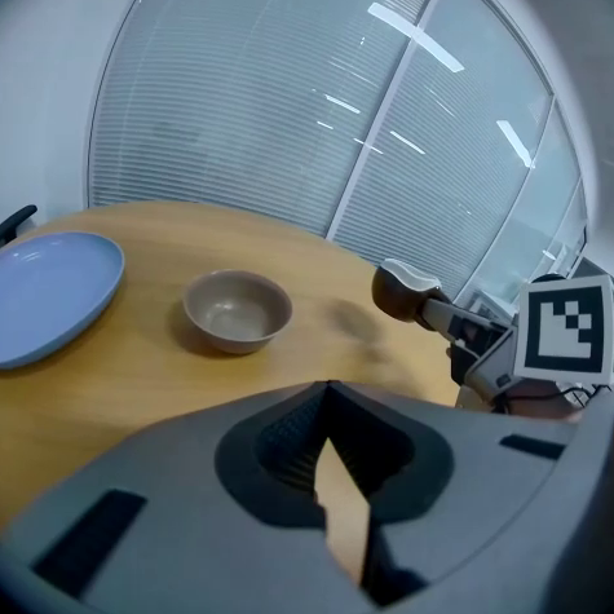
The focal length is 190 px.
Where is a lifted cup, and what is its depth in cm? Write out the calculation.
Pixel: (401, 287)
Edge pixels: (395, 319), (419, 270)
Size in pixels = √((419 − 395)² + (319 − 270)²) = 55 px
Real size ≈ 7.3 cm
Distance from the camera = focal length × real size ÷ size in pixels = 190 × 7.3 ÷ 55 = 25.2 cm
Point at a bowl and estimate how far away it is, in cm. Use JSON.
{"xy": [238, 310], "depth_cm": 23.2}
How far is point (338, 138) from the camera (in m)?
0.604
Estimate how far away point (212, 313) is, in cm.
21.3
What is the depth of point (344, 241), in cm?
82.7
